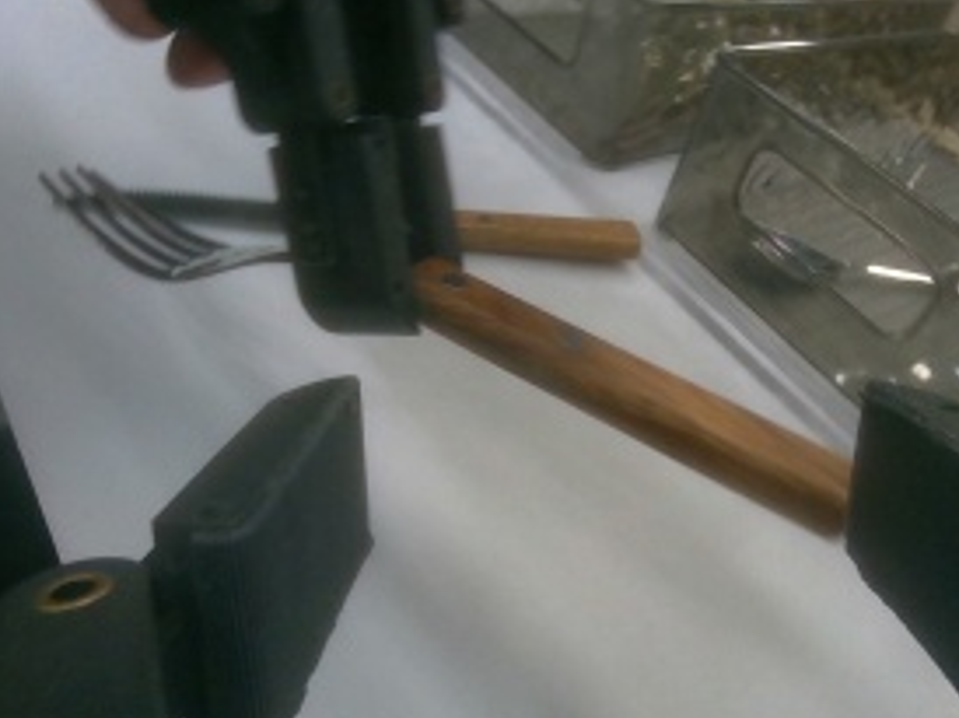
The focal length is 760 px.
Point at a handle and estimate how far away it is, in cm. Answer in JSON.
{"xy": [659, 408], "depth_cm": 14.0}
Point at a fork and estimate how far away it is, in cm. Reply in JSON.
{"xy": [148, 243], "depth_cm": 24.9}
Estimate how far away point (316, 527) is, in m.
0.081
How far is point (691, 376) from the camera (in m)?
0.270
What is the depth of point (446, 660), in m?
0.179
